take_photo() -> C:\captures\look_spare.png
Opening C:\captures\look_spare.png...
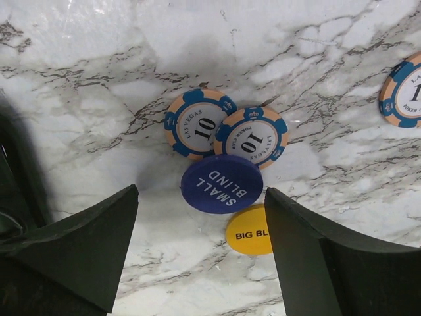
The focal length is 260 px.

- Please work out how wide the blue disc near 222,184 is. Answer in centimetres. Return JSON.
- {"result_cm": 4.7}
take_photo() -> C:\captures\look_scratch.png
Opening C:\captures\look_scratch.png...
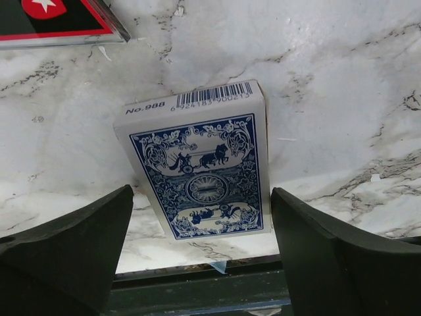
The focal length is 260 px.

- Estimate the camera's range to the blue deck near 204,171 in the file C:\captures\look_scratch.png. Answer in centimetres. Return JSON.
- {"result_cm": 12.7}
